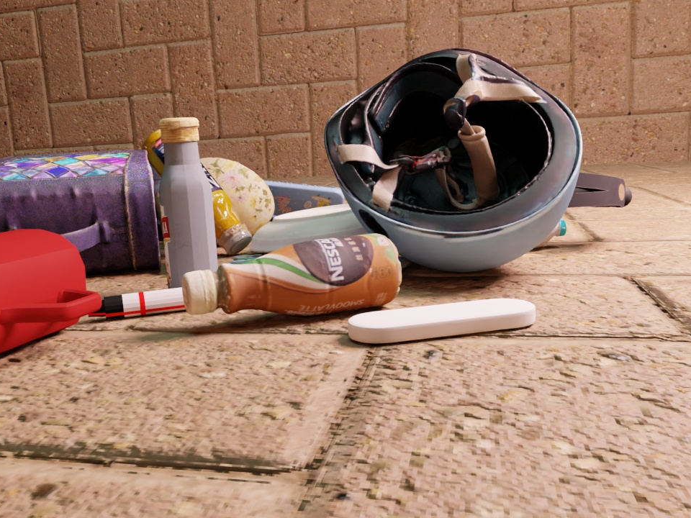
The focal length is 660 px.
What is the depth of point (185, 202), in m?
0.578
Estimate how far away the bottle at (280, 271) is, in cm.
51.2
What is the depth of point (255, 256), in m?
0.690
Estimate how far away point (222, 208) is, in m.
0.820
